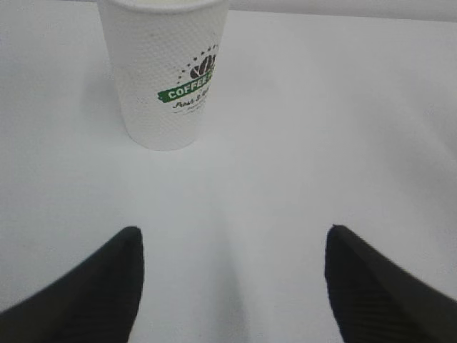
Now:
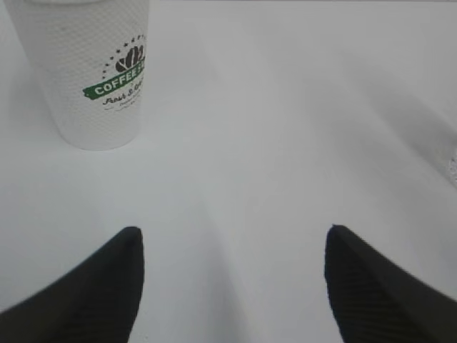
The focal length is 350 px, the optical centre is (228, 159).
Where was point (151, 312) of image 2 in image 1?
[204, 313]
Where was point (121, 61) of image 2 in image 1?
[196, 68]
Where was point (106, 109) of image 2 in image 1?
[174, 112]
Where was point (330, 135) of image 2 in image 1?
[387, 156]
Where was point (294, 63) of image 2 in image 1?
[352, 79]
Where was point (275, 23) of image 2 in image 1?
[335, 38]
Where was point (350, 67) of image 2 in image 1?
[411, 88]
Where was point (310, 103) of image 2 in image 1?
[368, 121]
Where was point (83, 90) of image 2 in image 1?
[158, 93]
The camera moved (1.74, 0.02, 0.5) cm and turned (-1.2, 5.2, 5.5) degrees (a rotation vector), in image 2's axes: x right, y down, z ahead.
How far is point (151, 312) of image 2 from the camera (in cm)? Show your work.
In image 1: (204, 313)
Lens distortion: small
Without the rotation = (204, 313) rotated by (1.2, -5.2, -5.5) degrees = (187, 309)
Parallax in x = 187 - 151 = 36 px
Pixels from centre = 187 - 228 = -41 px
Depth = (focal length * move right - pixels from centre * move ahead) / parallax = (350 * 1.74 - (-41) * 0.5) / 36 = (609 - (-20.5)) / 36 = 629.5 / 36 = 17.5 cm
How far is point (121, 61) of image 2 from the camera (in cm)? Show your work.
In image 1: (196, 68)
Lens distortion: small
Without the rotation = (196, 68) rotated by (1.2, -5.2, -5.5) degrees = (154, 64)
Parallax in x = 154 - 121 = 33 px
Pixels from centre = 154 - 228 = -74 px
Depth = (focal length * move right - pixels from centre * move ahead) / parallax = (350 * 1.74 - (-74) * 0.5) / 33 = (609 - (-37)) / 33 = 646 / 33 = 19.6 cm
